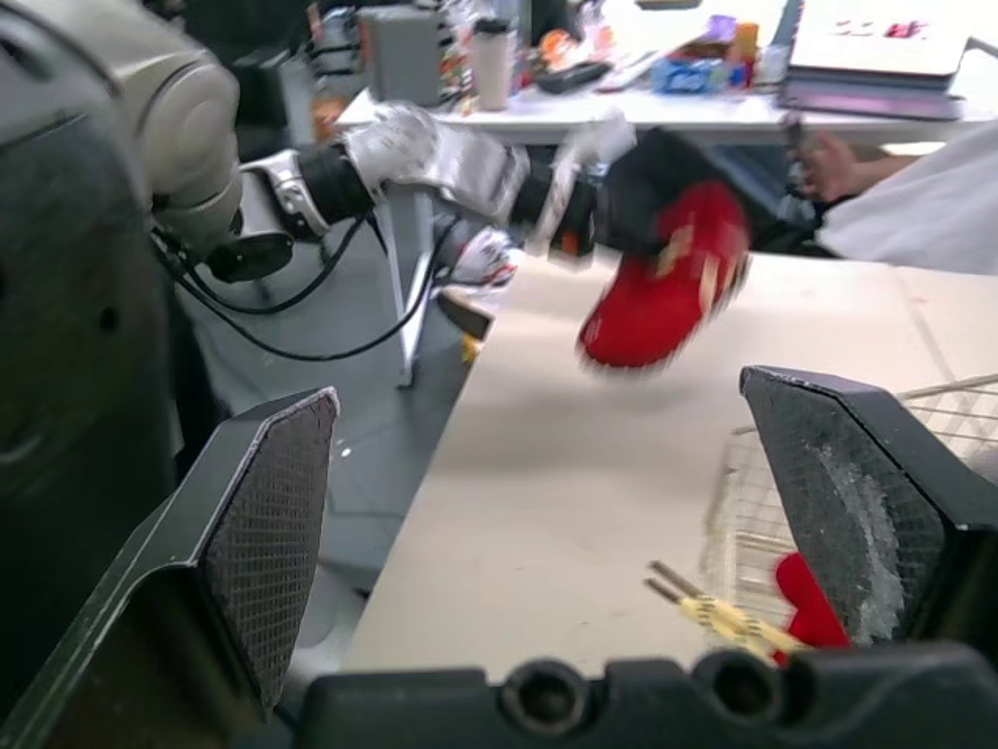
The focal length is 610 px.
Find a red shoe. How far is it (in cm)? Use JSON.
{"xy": [657, 303], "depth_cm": 40.3}
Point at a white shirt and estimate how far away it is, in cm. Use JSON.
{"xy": [930, 217], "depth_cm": 89.2}
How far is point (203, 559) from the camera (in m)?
0.060
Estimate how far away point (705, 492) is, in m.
0.391
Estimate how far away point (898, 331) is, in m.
0.532
